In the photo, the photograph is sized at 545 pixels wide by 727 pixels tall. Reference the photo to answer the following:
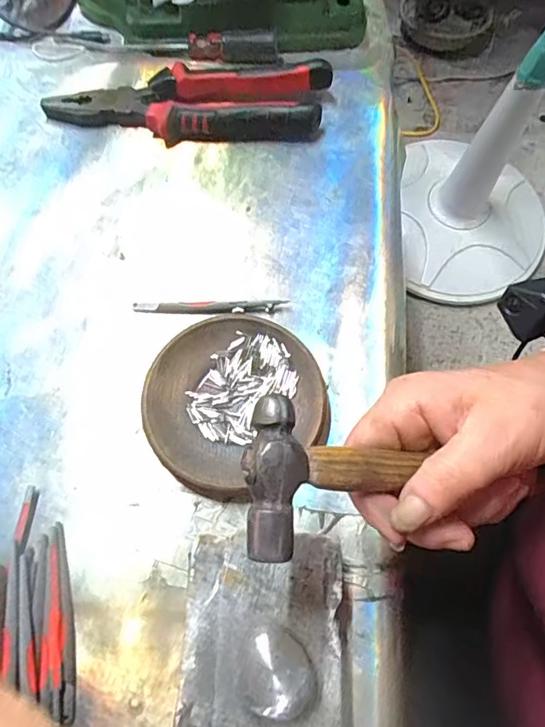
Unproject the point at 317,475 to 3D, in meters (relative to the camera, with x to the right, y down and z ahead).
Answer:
(0.019, 0.046, 0.210)

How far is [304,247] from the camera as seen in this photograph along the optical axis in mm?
378

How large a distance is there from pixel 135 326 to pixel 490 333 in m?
0.78

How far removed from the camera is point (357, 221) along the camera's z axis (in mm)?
383

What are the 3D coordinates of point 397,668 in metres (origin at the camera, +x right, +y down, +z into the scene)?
(0.071, 0.173, 0.288)

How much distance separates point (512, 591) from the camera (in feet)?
1.10

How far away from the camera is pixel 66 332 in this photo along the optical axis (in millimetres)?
351

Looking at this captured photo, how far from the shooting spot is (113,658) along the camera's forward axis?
285mm

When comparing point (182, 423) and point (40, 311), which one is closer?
point (182, 423)

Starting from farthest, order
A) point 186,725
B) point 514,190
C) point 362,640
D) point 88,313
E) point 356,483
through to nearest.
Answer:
point 514,190 → point 88,313 → point 362,640 → point 186,725 → point 356,483

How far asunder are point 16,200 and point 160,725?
0.37 m

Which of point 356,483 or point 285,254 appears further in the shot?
point 285,254

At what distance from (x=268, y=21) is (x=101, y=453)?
37.3cm

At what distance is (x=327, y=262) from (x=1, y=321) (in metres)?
0.23

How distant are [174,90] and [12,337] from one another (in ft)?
0.76

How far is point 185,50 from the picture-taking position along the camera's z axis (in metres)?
0.45

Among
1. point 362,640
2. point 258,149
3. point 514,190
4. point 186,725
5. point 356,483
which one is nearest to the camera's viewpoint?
point 356,483

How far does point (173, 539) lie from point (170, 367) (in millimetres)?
107

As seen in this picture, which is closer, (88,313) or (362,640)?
(362,640)

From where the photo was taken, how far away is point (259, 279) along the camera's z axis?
367mm

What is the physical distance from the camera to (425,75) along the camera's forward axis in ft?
3.84

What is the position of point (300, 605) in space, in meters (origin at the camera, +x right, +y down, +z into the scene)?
(0.014, 0.124, 0.260)

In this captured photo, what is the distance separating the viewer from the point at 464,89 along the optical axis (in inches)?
46.70
